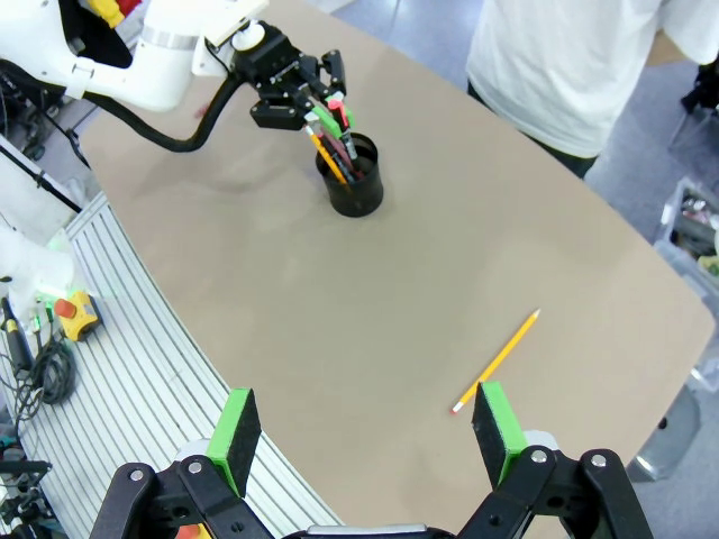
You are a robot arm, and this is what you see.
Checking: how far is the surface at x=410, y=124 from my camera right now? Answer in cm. 63.9 centimetres
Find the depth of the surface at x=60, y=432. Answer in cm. 68.1 centimetres
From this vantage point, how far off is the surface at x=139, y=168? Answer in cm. 68.7 centimetres
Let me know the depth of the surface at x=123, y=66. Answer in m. 1.565 metres
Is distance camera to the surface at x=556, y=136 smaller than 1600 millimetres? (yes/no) yes
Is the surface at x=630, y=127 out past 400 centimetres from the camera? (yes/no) no
